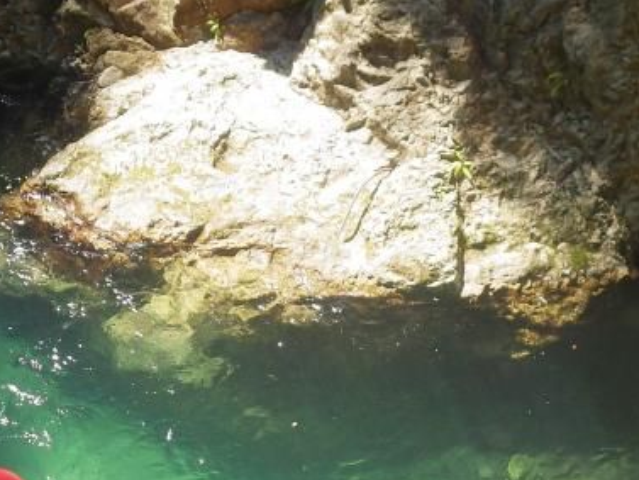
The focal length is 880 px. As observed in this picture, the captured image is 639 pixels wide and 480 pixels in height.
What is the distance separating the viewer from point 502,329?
17.4 ft

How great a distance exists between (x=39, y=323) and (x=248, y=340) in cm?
148

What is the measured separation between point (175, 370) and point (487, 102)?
2.66m

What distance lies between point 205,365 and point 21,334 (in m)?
1.32

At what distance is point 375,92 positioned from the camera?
5.97m

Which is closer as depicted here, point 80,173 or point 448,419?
point 448,419

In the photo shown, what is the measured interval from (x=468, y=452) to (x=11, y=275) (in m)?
3.33

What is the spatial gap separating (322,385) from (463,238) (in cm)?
126

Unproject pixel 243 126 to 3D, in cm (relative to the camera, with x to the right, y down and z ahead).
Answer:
(-52, -77, 618)

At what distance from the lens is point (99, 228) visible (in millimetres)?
6013

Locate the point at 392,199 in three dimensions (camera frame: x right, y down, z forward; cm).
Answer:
(47, -25, 558)

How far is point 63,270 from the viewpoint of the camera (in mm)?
6023

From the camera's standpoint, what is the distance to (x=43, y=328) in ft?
19.3

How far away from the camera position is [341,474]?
203 inches

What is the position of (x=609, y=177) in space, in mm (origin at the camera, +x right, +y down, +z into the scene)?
(1842, -396, 5523)

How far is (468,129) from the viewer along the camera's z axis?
18.9 feet

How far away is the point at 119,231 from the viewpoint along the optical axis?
5951 mm

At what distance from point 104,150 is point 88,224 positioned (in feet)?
1.98

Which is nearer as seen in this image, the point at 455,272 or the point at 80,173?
the point at 455,272

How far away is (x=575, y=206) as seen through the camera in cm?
549

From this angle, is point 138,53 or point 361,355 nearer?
point 361,355
